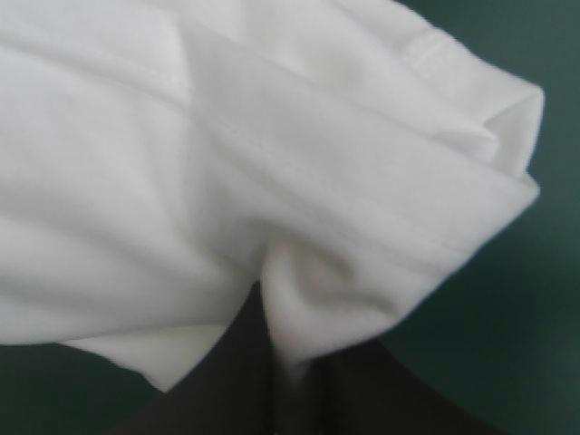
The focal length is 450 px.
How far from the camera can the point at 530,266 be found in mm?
120

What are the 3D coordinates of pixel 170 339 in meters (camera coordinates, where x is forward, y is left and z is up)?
(0.127, 0.033, -0.040)

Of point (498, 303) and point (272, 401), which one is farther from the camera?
point (498, 303)

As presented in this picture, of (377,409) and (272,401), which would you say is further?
(272,401)

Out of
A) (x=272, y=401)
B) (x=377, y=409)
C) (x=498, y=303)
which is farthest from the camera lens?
(x=498, y=303)

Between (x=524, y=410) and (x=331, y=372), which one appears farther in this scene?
(x=524, y=410)

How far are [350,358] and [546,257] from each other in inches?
2.71

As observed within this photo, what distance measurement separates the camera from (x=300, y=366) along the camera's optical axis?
9.3 cm

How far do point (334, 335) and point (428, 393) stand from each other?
0.073ft

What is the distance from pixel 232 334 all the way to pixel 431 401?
0.040 metres

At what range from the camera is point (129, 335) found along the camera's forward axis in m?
0.130

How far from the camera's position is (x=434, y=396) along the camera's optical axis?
6.9 cm

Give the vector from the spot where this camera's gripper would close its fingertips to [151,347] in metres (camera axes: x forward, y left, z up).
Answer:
(0.006, 0.040, -0.011)

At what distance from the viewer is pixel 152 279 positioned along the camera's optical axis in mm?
120

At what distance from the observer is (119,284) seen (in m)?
0.121

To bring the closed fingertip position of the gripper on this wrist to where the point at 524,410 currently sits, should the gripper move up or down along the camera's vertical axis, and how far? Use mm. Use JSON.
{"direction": "down", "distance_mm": 27}

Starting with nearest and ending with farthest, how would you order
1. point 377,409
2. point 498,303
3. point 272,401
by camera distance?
point 377,409, point 272,401, point 498,303

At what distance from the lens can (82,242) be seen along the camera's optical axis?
0.397 ft

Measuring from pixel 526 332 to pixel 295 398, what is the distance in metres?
0.069

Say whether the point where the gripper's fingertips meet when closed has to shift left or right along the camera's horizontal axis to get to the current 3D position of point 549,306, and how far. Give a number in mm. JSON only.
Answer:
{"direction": "right", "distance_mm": 68}

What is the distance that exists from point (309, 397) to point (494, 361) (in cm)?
6.1

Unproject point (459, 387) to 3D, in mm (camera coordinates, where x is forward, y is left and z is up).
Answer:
(130, -49, -55)

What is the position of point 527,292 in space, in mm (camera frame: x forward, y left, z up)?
(121, -64, -26)

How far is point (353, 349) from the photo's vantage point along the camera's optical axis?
0.085 m

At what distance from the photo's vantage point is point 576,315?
11.8 centimetres

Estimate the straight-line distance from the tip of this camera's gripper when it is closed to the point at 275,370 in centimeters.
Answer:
2.9
